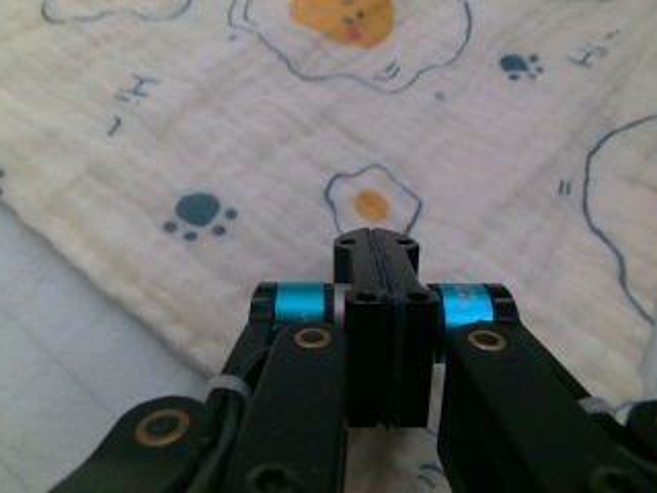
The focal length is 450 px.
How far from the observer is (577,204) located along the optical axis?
5.45 inches

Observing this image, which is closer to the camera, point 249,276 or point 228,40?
point 249,276

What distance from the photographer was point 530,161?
144 mm

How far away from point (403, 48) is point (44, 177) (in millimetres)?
126

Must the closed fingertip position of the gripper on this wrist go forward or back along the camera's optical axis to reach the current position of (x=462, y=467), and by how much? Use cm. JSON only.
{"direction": "back", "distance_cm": 4.6}

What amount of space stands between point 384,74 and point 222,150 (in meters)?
0.064

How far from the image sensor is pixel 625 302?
12.5cm

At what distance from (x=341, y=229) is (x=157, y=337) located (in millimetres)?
56

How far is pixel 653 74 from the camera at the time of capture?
16.8 centimetres

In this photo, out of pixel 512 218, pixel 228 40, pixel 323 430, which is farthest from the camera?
pixel 228 40

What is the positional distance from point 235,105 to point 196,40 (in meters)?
0.033

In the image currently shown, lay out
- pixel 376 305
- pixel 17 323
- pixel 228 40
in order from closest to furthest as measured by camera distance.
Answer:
pixel 376 305 < pixel 17 323 < pixel 228 40

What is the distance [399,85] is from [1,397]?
0.144 m

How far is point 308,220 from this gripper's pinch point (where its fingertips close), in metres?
0.025

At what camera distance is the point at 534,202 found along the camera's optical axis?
5.40 inches

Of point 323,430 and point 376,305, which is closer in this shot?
point 323,430

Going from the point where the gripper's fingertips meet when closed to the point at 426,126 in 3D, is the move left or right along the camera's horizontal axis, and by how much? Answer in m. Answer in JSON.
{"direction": "right", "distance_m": 0.022}

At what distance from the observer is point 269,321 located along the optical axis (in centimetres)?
7.8

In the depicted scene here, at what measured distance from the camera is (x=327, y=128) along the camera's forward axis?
0.469 feet

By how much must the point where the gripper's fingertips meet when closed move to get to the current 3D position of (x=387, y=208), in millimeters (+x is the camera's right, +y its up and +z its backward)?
(8, 19, -18)

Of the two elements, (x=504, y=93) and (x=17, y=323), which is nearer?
(x=17, y=323)

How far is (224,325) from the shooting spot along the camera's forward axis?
0.112 m

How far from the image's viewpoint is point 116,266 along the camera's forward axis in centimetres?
11.7

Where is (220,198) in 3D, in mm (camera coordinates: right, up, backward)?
(-31, 14, -128)

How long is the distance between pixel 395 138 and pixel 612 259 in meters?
0.075

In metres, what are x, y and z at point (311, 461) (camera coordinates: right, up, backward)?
(-0.002, -0.023, -0.048)

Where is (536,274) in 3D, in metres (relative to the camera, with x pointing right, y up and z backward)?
(0.059, -0.008, -0.126)
